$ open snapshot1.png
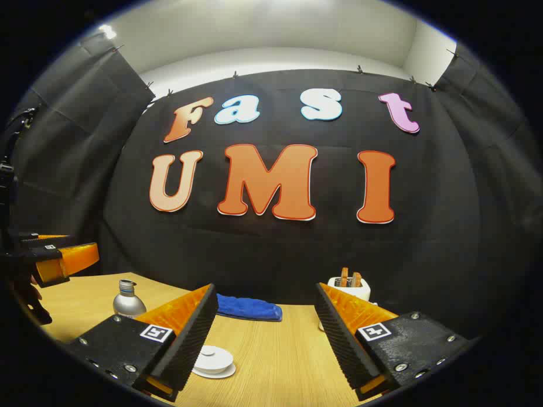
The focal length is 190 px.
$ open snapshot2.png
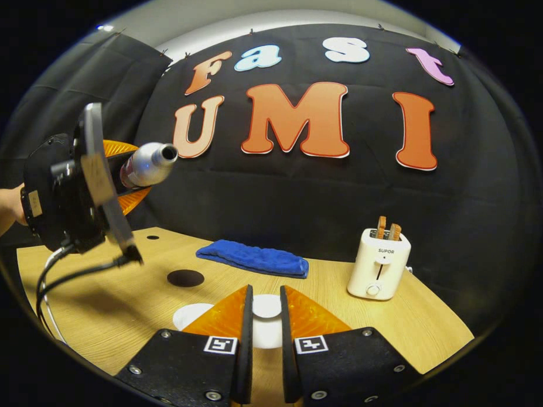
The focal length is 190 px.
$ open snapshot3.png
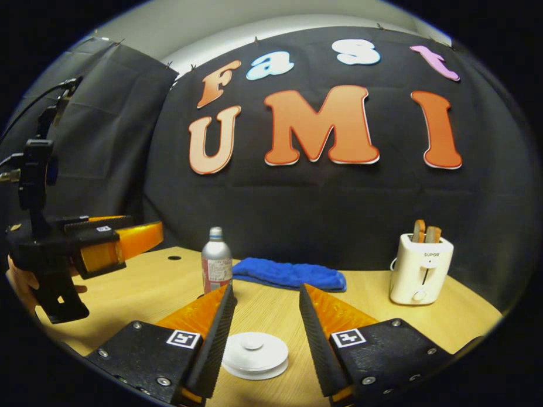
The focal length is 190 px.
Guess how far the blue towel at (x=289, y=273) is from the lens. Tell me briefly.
That's 495 millimetres.
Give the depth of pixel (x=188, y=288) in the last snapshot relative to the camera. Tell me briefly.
Estimated at 407 millimetres.
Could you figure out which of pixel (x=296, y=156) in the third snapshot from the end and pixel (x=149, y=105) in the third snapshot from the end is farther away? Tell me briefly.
Pixel (x=149, y=105) in the third snapshot from the end is further.
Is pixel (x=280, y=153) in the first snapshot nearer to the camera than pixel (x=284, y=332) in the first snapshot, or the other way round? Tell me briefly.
Pixel (x=284, y=332) in the first snapshot.
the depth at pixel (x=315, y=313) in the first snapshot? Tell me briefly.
That's 531 millimetres.
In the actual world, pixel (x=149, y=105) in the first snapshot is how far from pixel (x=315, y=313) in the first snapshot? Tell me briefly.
approx 1770 millimetres
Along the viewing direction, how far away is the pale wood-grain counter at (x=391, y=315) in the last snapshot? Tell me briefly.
Roughly 251 millimetres.
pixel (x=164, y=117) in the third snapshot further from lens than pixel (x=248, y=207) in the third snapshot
yes
